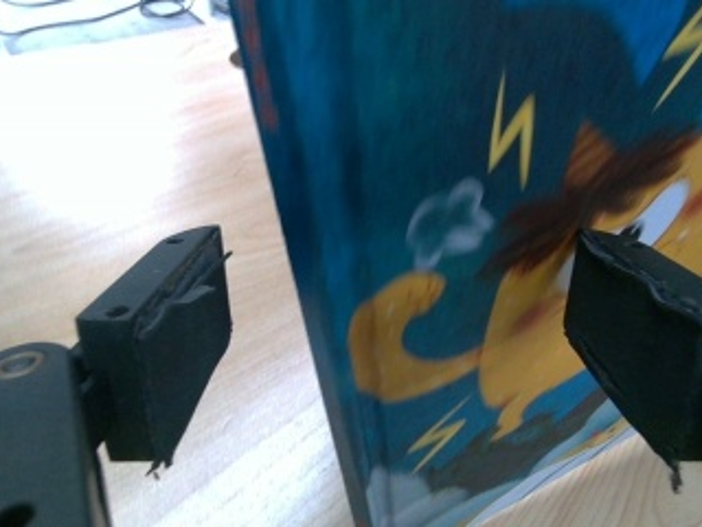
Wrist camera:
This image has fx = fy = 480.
Measured point to point, the book at (518, 165) and pixel (479, 398) are 69mm apart.
As far as I can tell, the book at (518, 165) is 92mm from the camera.
The estimated depth of pixel (488, 286) from the camera is 105mm.
The depth of pixel (44, 97) exceeds that of pixel (670, 306) by 276mm.
